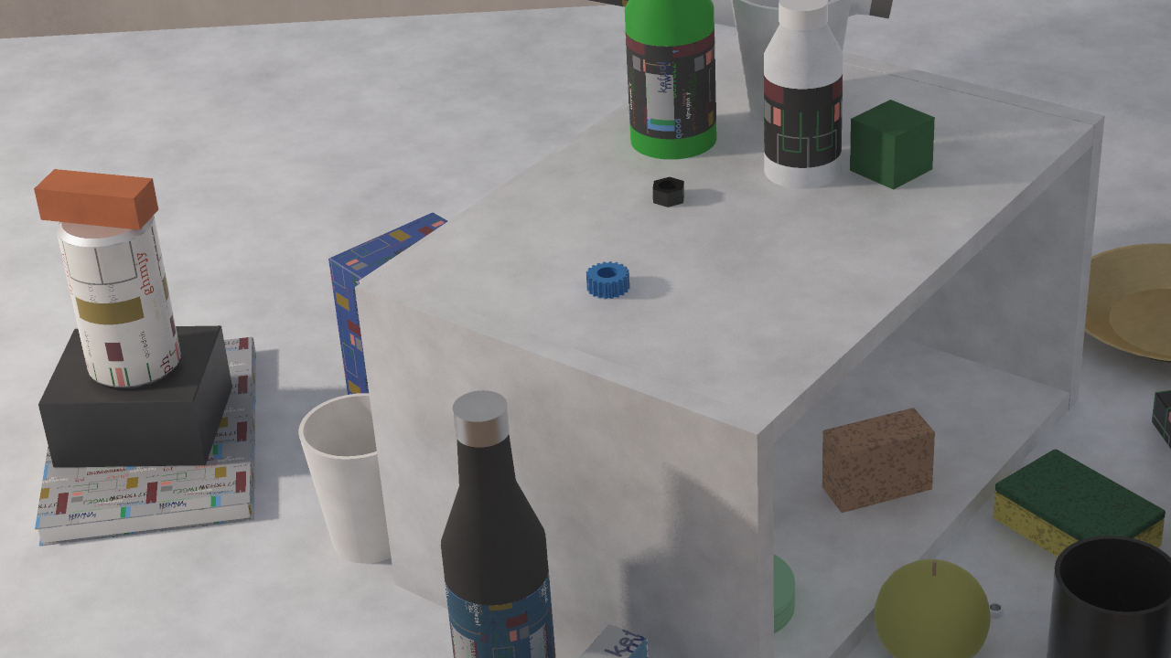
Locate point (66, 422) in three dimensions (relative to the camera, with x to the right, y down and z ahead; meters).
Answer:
(-0.365, 0.066, 1.427)

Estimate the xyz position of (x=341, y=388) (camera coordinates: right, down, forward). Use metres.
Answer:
(-0.185, 0.046, 1.543)

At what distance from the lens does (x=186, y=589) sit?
4.434ft

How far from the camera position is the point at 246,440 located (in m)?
1.465

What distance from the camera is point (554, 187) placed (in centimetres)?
131.2

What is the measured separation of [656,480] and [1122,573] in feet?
1.015

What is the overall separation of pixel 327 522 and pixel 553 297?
268mm

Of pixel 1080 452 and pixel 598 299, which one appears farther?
pixel 1080 452

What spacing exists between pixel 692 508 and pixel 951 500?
300 millimetres

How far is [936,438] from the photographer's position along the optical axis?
142.3 cm

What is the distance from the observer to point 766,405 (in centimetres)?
109.3

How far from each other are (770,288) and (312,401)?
0.467m

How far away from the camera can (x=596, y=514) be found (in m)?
1.182

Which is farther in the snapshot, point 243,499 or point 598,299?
point 243,499

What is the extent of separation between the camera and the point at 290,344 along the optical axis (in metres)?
1.599

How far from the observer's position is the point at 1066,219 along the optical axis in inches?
54.86

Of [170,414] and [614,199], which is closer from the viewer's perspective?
[614,199]
